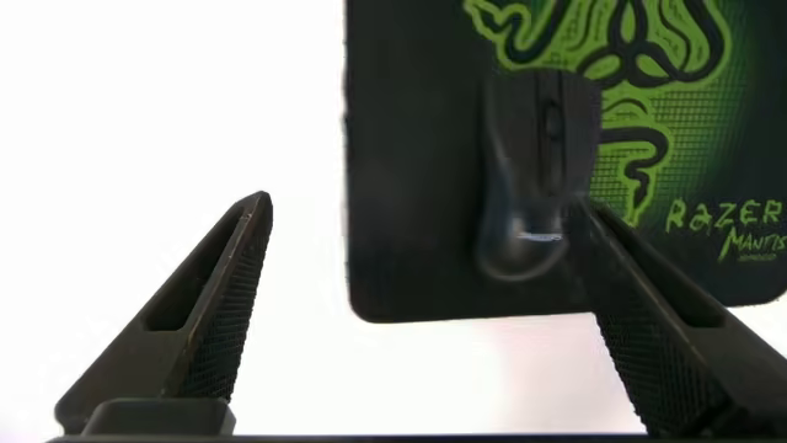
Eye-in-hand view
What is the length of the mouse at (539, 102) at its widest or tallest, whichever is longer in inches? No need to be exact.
around 4 inches
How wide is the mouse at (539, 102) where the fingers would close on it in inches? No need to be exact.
2 inches, roughly.
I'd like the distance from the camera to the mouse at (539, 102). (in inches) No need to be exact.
It's roughly 8 inches from the lens.
